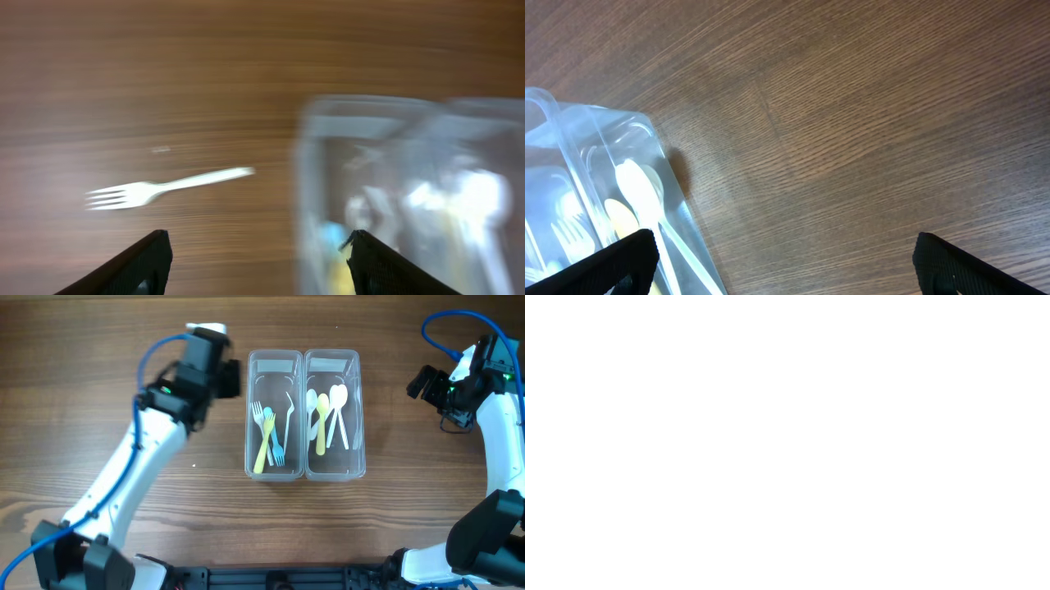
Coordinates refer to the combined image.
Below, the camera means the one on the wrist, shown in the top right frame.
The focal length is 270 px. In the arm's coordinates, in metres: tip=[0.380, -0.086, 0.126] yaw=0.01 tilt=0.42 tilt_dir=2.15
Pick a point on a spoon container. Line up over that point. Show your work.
Spoon container: pixel (599, 189)
Going straight down, the gripper lands at: (824, 174)
Offset right in the image ≈ -0.251 m
Offset up in the image ≈ -0.029 m
Image right, in the arm's axes = (cos(yaw), sin(yaw)) = (cos(0.01), sin(0.01)) = (1.000, 0.010)
Image up, in the arm's axes = (-sin(yaw), cos(yaw)) = (-0.010, 1.000)
Move = offset right * image right + offset up * image up = -0.251 * (1.000, 0.010) + (-0.029) * (-0.010, 1.000) = (-0.251, -0.032) m
New position = tip + move = (0.380, -0.086) + (-0.251, -0.032) = (0.129, -0.118) m
Distance to move = sqrt((-0.251)^2 + (-0.032)^2) = 0.253 m
Lined up to begin with (within 0.02 m)? 0.253 >= 0.02, so no
